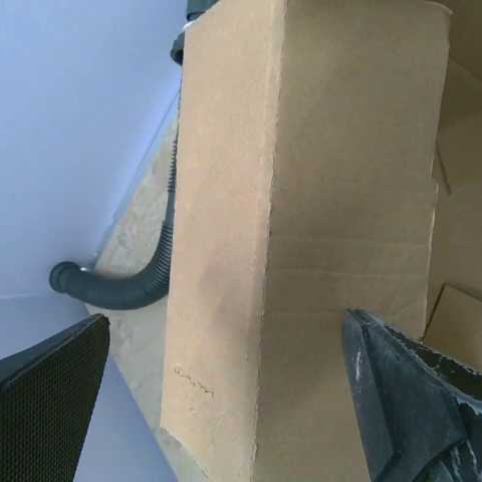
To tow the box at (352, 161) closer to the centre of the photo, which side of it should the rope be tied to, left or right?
left
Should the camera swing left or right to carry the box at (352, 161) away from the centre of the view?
left
